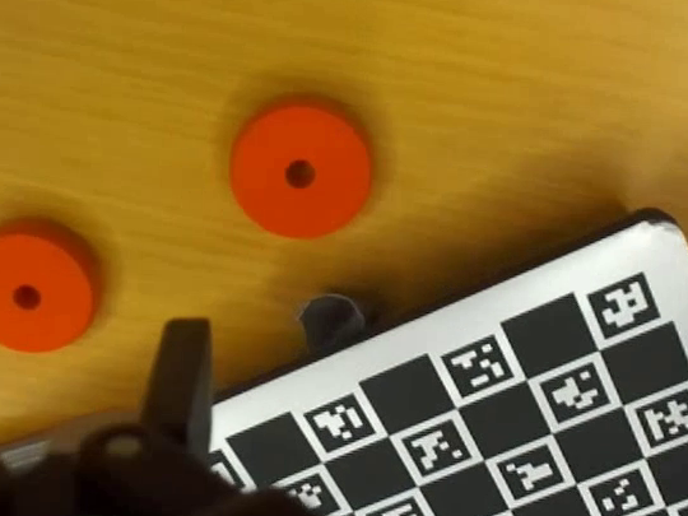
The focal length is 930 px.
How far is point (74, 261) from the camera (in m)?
0.244
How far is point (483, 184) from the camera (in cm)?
24.6
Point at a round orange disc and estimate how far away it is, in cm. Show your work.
Location: (32, 287)
Endpoints: (20, 221), (39, 351)
Size in the image = √((39 - 20)² + (351 - 221)²) = 131 px
Physical size ≈ 3.7 cm
Distance from the camera = focal length · physical size / size in the image = 930 · 3.7 / 131 = 26.3 cm
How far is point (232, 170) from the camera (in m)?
0.233
